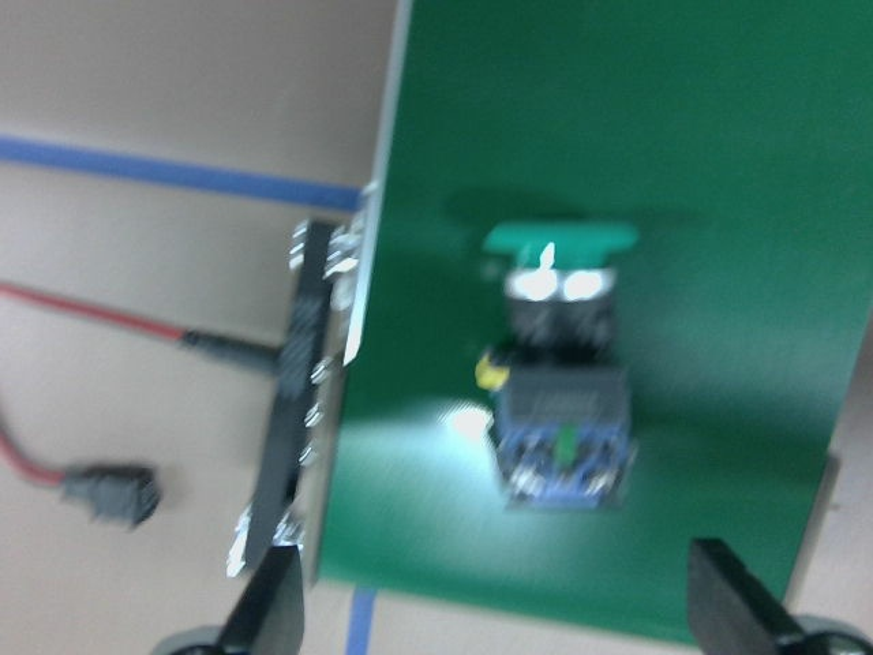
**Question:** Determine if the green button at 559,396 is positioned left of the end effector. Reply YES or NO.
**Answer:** NO

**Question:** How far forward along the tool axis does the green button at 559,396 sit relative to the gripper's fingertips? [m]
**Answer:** about 0.021 meters

